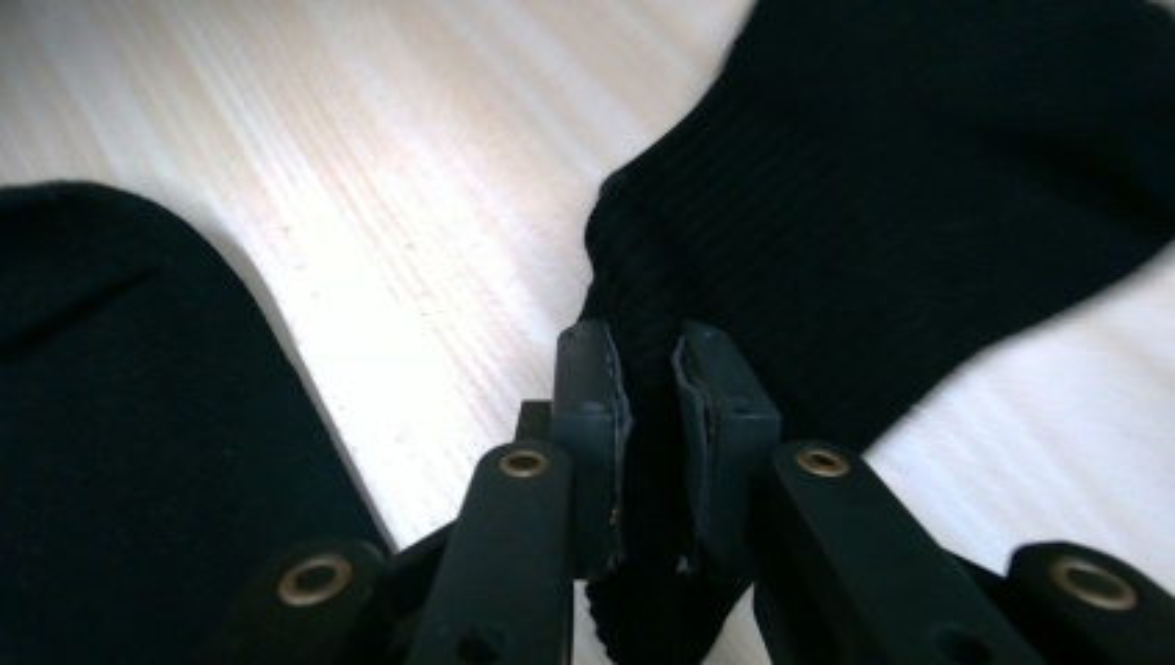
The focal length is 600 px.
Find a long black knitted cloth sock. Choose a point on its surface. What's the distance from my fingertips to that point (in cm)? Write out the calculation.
Where the fingertips would meet: pixel (634, 367), depth ≈ 11.2 cm
Long black knitted cloth sock: pixel (907, 184), depth ≈ 11.2 cm
Ahead = object depth - fingertip depth = 11.2 - 11.2 = 0.0 cm
Right of the fingertips ≈ 5.1 cm
Down from the fingertips ≈ -3.4 cm
Distance = √(ahead² + right² + down²) = √(0.0² + 5.1² + (-3.4)²) = 6.1 cm
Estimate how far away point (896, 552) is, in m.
0.056
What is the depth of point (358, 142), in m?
0.139
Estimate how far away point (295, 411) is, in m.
0.123
